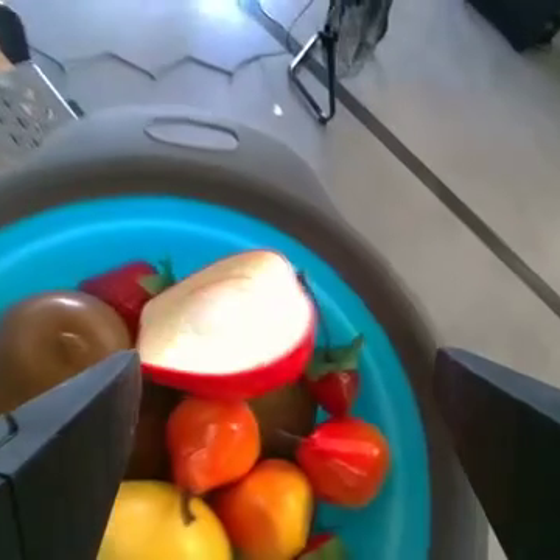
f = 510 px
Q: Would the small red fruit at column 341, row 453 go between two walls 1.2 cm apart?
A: no
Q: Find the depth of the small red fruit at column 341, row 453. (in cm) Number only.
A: 15.6
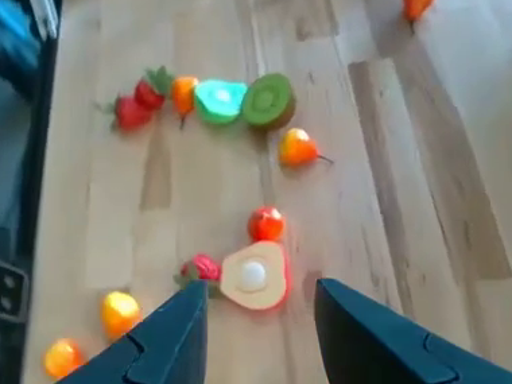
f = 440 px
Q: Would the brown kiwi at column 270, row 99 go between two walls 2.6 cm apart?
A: no
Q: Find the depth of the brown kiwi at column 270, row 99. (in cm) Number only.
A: 38.9
